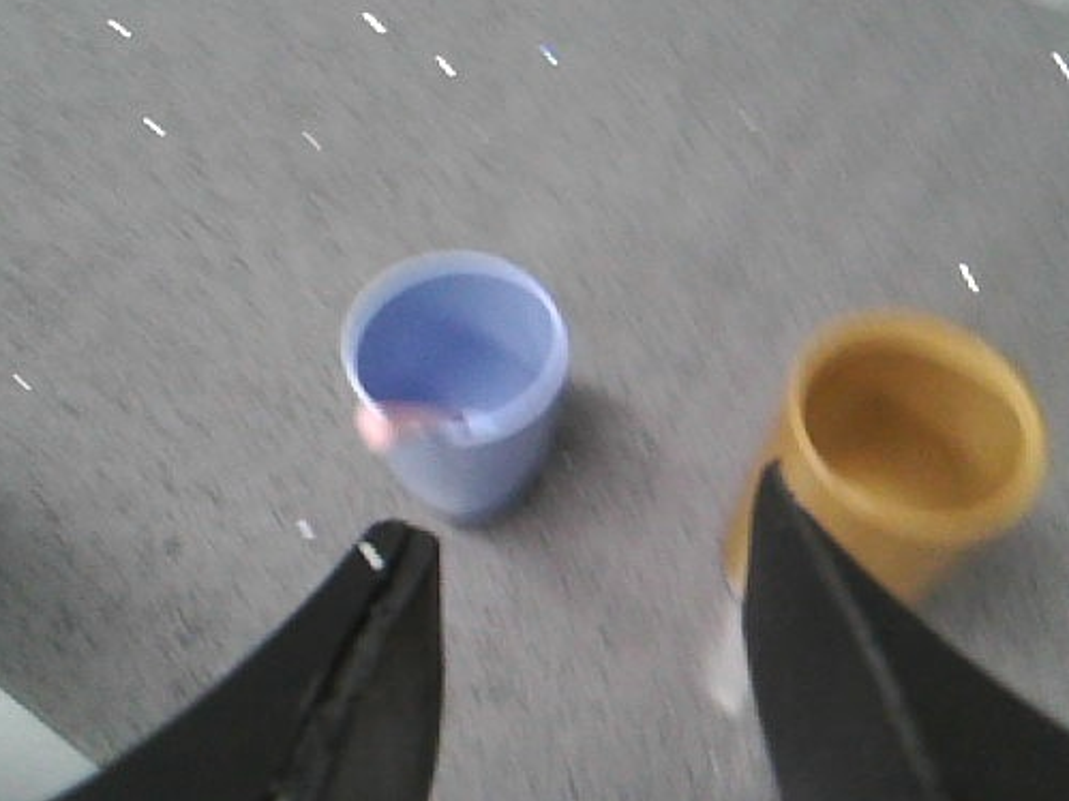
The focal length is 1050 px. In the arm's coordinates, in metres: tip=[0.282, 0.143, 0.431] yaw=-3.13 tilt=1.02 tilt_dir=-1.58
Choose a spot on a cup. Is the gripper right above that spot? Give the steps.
Cup: at (909, 431)
Spot straight below the gripper: below the picture
Offset right in the picture: about 0.128 m
Offset up in the picture: about 0.160 m
Picture right, in the arm's axes = (cos(yaw), sin(yaw)) = (cos(-3.13), sin(-3.13)) = (-1.000, -0.012)
Picture up, in the arm's axes = (-sin(yaw), cos(yaw)) = (0.012, -1.000)
Move = offset right * picture right + offset up * picture up = 0.128 * (-1.000, -0.012) + 0.160 * (0.012, -1.000) = (-0.126, -0.162) m
Goal = tip + move = (0.282, 0.143) + (-0.126, -0.162) = (0.156, -0.019) m
Distance to move = sqrt((-0.126)^2 + (-0.162)^2) = 0.205 m
Lined up (within 0.02 m)? 0.205 >= 0.02, so no
